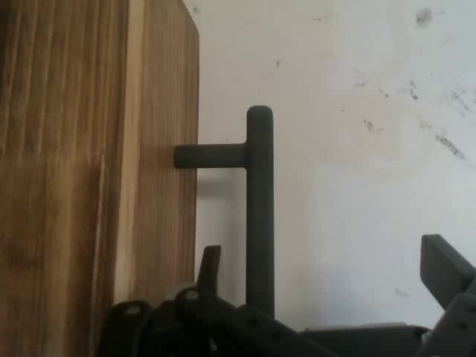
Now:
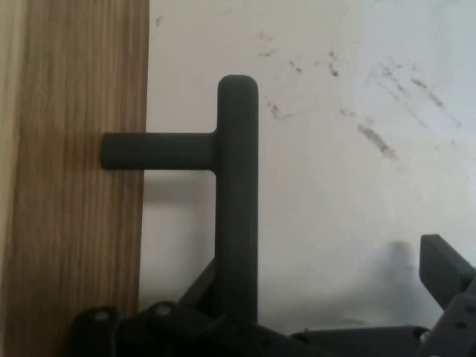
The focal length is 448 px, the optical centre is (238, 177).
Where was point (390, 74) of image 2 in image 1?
[458, 97]
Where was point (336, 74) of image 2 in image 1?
[416, 98]
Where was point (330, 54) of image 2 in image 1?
[410, 83]
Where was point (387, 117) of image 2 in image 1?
[457, 129]
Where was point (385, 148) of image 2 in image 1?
[457, 152]
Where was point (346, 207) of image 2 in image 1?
[429, 197]
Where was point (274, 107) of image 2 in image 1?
[368, 123]
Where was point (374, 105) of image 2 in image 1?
[446, 120]
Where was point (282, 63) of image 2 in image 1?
[374, 91]
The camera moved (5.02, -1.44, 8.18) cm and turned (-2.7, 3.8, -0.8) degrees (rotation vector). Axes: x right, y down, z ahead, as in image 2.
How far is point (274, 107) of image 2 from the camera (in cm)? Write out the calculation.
In image 1: (368, 123)
Lens distortion: small
Without the rotation = (368, 123) rotated by (2.7, -3.8, 0.8) degrees = (338, 104)
Shift in x = 338 - 274 = 64 px
Pixels from centre = 338 - 238 = 100 px
Depth = (focal length × move right - pixels from centre × move ahead) / shift = (448 × 5.02 - 100 × 8.18) / 64 = (2248.96 - 818) / 64 = 1430.96 / 64 = 22.4 cm
